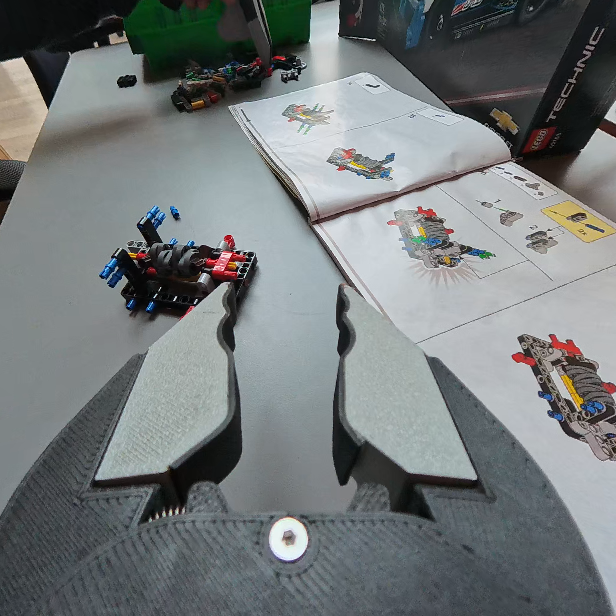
farther object (pixel (318, 418) | pixel (182, 8)) = pixel (182, 8)
pixel (205, 223) z-depth (cm) = 27.9
pixel (1, 281) camera depth (cm) = 24.7
lens-to-pixel (423, 447) distance (cm) = 6.9
depth at pixel (63, 562) (cm) = 4.6
pixel (503, 183) depth from viewpoint (cm) = 28.4
